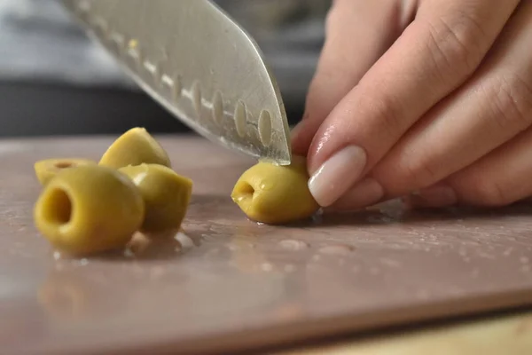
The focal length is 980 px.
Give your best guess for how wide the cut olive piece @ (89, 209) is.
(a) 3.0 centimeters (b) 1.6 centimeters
b
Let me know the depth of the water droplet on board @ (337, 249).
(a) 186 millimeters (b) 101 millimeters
a
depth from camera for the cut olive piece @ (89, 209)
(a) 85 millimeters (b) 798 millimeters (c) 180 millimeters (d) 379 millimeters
c
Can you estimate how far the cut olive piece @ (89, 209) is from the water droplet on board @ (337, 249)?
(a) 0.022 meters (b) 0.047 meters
b
